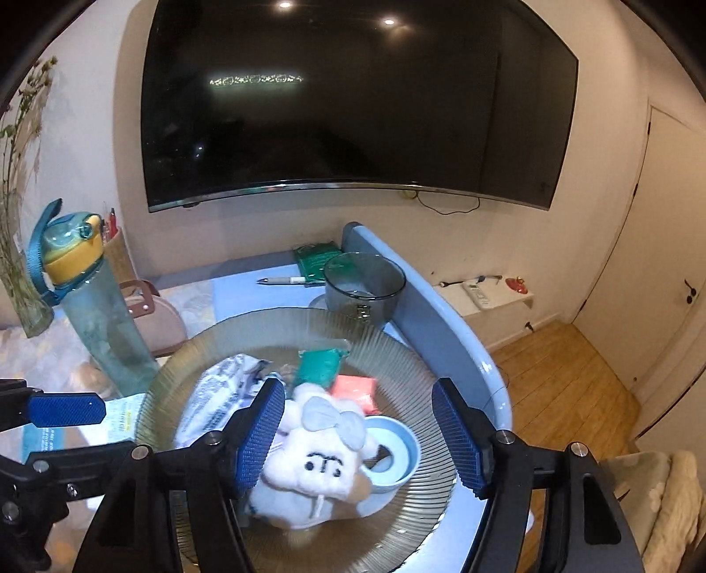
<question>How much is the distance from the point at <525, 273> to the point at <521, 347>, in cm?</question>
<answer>I'd say 65.5 centimeters.</answer>
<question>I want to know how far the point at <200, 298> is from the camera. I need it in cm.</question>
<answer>The camera is 37.7 centimeters from the point at <200, 298>.</answer>
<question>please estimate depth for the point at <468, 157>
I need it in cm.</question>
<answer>It's about 42.2 centimeters away.</answer>
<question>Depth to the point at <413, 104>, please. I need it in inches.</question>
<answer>Close to 12.6 inches.</answer>
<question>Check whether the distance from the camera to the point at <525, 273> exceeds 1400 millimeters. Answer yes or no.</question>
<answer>No</answer>
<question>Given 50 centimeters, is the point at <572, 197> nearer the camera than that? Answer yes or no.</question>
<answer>No</answer>
